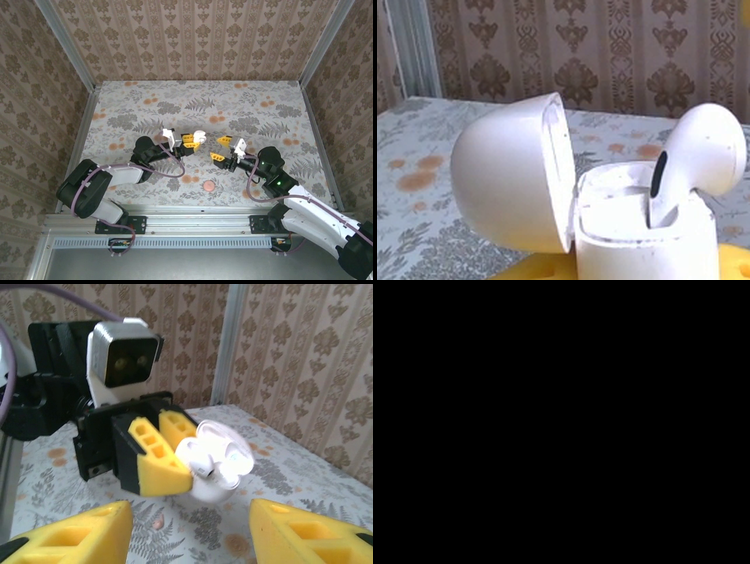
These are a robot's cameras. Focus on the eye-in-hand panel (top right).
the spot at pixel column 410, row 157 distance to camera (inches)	26
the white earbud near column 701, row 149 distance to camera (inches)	3
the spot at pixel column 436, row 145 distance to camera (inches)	27
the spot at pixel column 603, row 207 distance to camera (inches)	3
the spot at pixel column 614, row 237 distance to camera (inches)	3
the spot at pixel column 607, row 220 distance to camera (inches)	3
